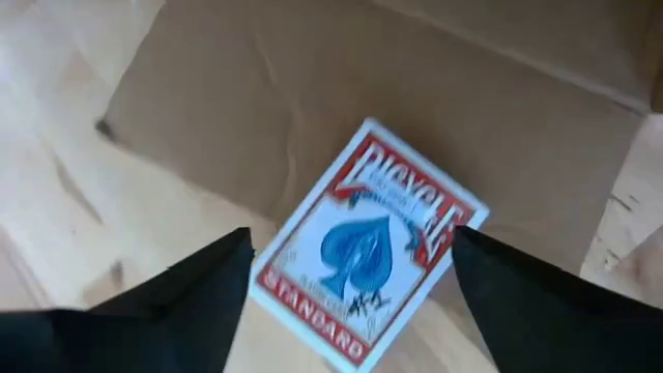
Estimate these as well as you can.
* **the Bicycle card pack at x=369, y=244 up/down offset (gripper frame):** down by 2 centimetres
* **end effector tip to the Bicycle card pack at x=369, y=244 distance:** 4 centimetres
